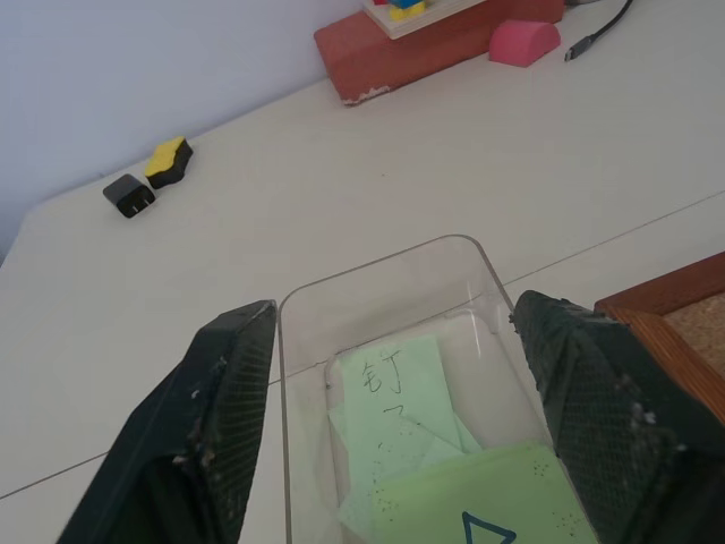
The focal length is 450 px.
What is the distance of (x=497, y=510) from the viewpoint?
18.3 centimetres

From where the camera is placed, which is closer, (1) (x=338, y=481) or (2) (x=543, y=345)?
(2) (x=543, y=345)

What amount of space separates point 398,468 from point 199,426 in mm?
168

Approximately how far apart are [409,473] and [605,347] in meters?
0.158

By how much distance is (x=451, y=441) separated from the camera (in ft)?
0.688

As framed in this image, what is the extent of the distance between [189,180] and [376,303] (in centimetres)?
36.3

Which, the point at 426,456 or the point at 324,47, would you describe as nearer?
the point at 426,456

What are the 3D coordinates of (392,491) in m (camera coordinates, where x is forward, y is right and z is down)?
(0.201, 0.013, 0.098)

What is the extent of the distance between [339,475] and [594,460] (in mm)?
167

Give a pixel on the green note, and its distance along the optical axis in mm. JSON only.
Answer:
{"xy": [487, 503], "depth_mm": 186}

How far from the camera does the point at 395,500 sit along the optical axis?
19.8 cm

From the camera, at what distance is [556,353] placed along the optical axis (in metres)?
0.081

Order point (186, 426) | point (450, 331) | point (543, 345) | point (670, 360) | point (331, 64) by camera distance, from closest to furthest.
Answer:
point (186, 426) < point (543, 345) < point (670, 360) < point (450, 331) < point (331, 64)

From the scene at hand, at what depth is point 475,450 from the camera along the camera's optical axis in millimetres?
205

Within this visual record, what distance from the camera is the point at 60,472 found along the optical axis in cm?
28.2

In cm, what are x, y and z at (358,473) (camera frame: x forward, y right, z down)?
(21.3, -0.2, 9.5)

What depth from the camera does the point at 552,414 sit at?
0.087 metres

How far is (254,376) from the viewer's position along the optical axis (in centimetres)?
8.2
